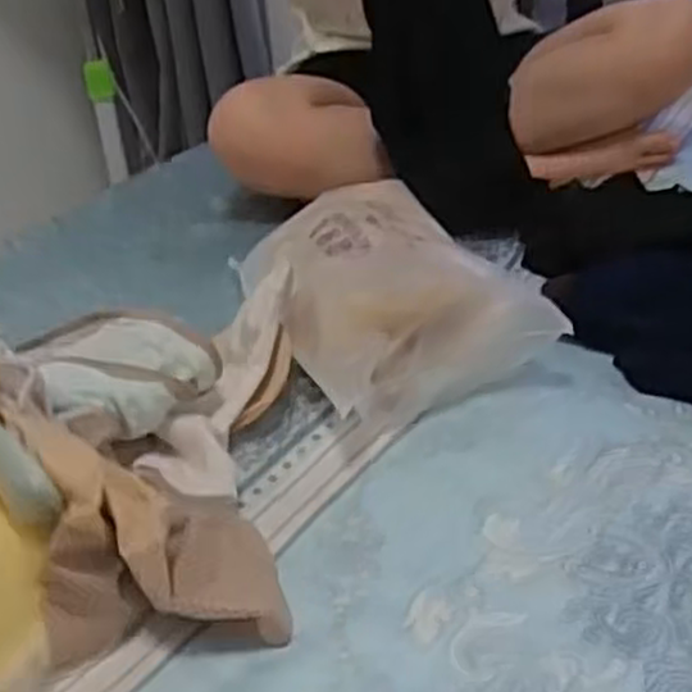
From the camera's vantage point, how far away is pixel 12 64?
1933mm

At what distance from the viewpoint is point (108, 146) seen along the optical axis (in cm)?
198.2

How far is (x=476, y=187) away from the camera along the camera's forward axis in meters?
1.022

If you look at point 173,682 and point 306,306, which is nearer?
point 173,682

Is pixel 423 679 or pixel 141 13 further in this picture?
pixel 141 13

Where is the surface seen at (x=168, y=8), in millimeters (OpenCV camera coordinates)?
(-353, -673, 1969)

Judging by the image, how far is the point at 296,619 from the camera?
0.569 metres

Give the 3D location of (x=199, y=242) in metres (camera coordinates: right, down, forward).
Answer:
(-0.166, -0.117, 1.109)

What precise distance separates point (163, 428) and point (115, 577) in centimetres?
16.3

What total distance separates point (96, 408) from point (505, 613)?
292mm

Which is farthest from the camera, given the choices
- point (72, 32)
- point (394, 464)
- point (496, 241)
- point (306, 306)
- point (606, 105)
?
point (72, 32)

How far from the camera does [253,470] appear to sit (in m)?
0.694

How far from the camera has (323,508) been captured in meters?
0.657

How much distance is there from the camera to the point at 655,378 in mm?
726

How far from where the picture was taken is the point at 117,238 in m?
1.135

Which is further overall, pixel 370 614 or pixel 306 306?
pixel 306 306

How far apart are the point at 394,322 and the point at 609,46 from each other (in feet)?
1.841

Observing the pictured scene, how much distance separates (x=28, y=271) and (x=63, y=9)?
104.5cm

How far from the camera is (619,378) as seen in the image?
74.5 cm

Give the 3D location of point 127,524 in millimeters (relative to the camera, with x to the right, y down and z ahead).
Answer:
(-125, 102, 554)

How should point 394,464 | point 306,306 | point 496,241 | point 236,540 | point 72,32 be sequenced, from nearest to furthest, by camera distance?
point 236,540 → point 394,464 → point 306,306 → point 496,241 → point 72,32

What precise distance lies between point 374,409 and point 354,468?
0.051 meters

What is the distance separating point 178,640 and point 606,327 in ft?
1.367
